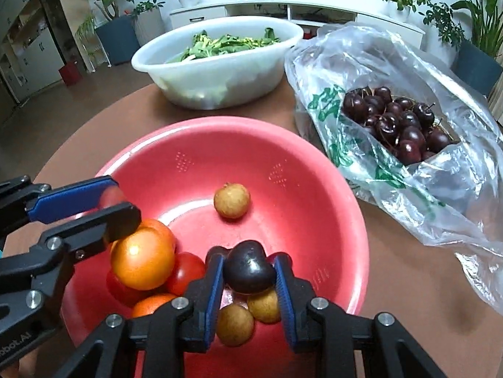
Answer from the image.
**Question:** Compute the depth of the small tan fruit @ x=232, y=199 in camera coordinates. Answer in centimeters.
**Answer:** Approximately 16.4 cm

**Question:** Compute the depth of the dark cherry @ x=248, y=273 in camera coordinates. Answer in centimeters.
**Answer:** Approximately 10.9 cm

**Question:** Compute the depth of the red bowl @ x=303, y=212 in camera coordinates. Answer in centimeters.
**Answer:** Approximately 14.8 cm

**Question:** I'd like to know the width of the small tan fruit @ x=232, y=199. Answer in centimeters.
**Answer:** Approximately 2.8 cm

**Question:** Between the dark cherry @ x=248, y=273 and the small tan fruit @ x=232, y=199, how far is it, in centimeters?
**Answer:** Approximately 6.8 cm

